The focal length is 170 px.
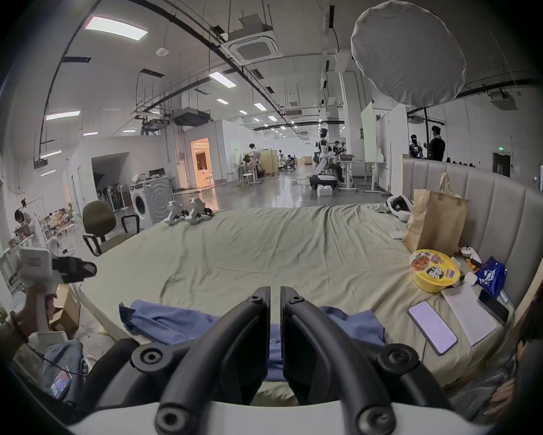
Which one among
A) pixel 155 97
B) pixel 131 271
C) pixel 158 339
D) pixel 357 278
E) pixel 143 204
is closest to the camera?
pixel 158 339

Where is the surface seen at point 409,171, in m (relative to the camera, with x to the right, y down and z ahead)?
(0.921, -0.311, 0.865)

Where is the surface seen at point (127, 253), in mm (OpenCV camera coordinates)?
(-837, 203, 740)

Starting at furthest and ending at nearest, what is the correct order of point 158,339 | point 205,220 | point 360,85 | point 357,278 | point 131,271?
1. point 360,85
2. point 205,220
3. point 131,271
4. point 357,278
5. point 158,339

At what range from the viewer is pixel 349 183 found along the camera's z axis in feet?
12.674

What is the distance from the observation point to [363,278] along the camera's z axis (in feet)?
1.471

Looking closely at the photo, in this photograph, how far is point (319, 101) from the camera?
6338 millimetres

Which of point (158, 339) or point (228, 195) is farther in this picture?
point (228, 195)

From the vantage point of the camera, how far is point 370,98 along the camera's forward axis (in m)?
4.471

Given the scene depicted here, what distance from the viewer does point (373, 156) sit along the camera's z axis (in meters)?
3.367

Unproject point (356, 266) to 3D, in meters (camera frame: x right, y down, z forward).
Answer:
(0.283, 0.164, 0.508)

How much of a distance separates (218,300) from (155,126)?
860.2cm

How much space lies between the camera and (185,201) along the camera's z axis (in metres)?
4.845

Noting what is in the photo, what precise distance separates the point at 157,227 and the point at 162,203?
1.752m

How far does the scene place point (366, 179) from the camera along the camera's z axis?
4.881m

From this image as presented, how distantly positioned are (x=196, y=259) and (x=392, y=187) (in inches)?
144.74

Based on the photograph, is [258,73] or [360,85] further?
[258,73]

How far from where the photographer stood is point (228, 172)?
7.176 m

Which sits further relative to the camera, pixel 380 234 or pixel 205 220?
pixel 205 220

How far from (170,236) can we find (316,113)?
7.921 m

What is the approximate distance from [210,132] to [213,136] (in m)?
0.262

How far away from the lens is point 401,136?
2104 mm

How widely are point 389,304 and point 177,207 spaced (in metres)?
1.400
